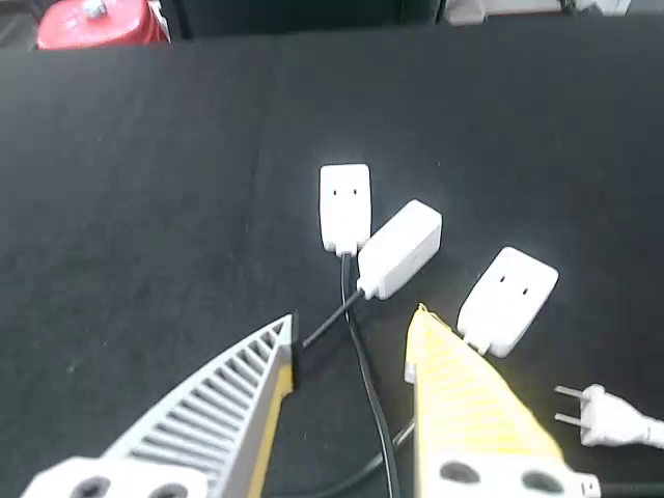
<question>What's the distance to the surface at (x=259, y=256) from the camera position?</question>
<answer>28.4 cm</answer>
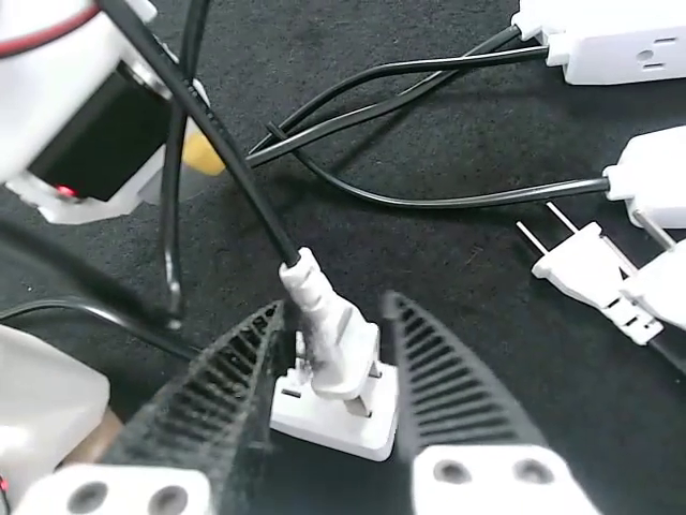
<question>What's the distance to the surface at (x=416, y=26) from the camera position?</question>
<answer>23.0 cm</answer>
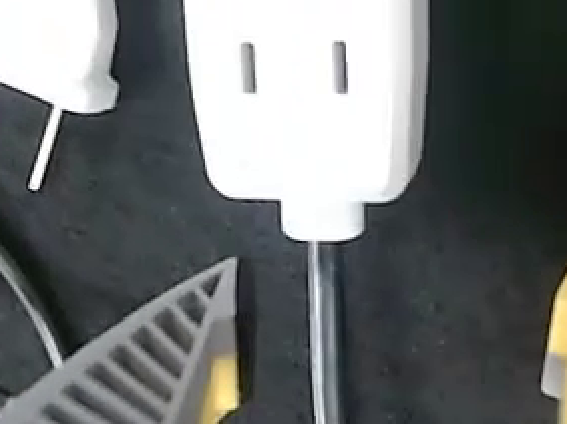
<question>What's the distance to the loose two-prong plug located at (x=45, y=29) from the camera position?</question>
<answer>14.3 cm</answer>
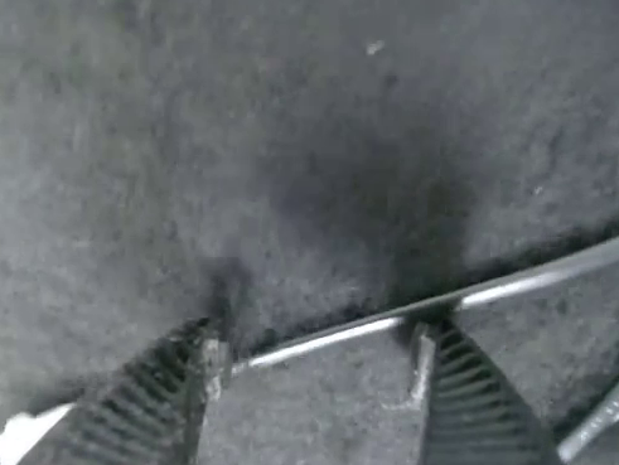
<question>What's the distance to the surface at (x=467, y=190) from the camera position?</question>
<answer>10.8 cm</answer>
